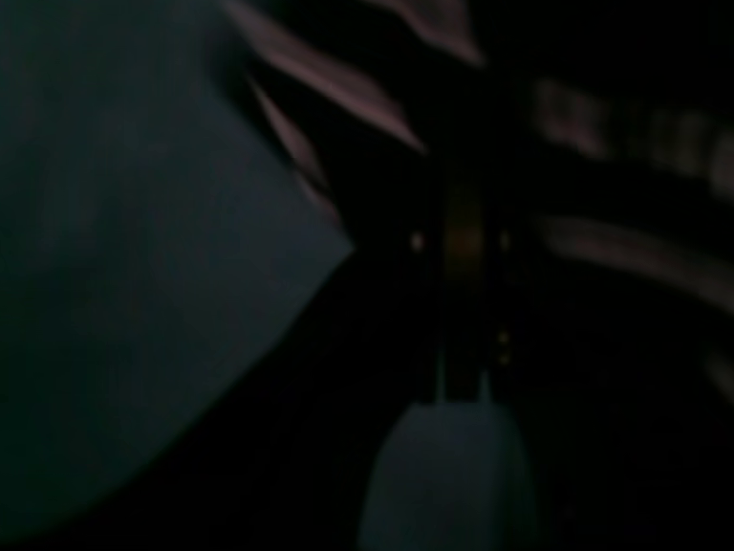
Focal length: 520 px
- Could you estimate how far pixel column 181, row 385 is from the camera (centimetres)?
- The camera sees pixel column 181, row 385 at a depth of 19.1cm.
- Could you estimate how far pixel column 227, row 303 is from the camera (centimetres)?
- The camera sees pixel column 227, row 303 at a depth of 18.3cm.
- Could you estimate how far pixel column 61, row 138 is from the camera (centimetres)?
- The camera sees pixel column 61, row 138 at a depth of 20.0cm.
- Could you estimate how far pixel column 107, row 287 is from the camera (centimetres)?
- The camera sees pixel column 107, row 287 at a depth of 19.9cm.
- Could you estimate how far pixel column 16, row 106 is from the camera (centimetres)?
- The camera sees pixel column 16, row 106 at a depth of 20.6cm.
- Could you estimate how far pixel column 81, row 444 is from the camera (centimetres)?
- The camera sees pixel column 81, row 444 at a depth of 20.7cm.
